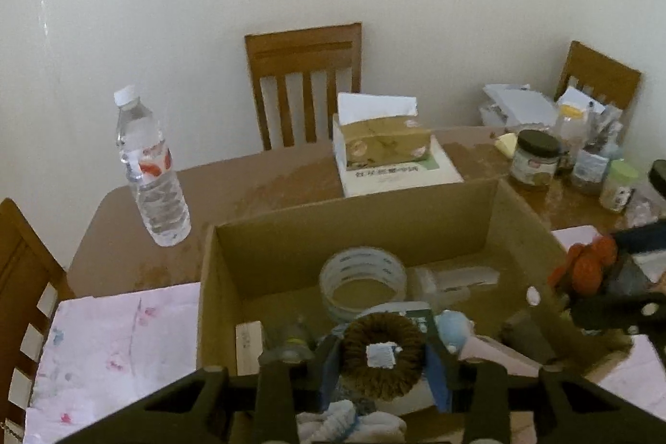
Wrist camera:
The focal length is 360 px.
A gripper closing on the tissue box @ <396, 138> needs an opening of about 7.1 centimetres.
